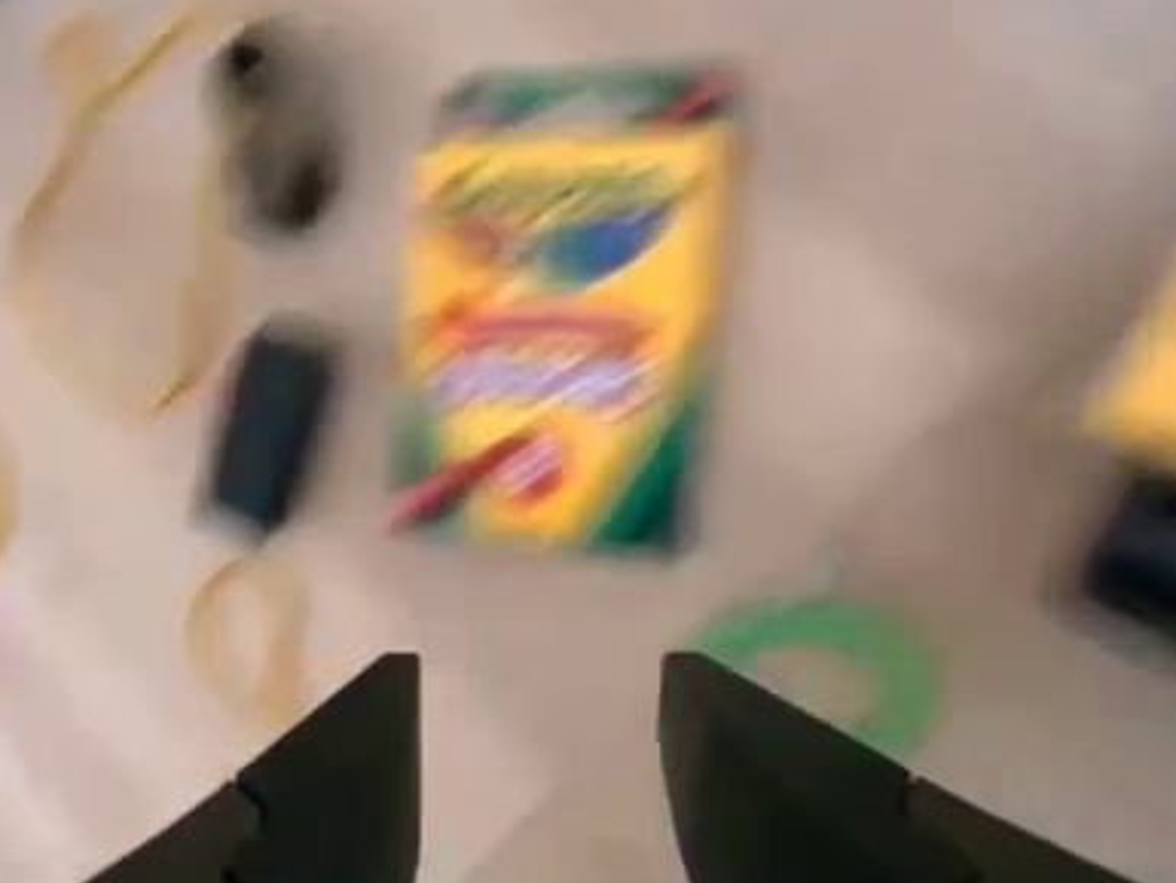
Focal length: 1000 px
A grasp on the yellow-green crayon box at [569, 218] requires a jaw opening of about 75 millimeters.
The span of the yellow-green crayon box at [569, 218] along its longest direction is 117 millimeters.
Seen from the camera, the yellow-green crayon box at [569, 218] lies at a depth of 236 millimeters.
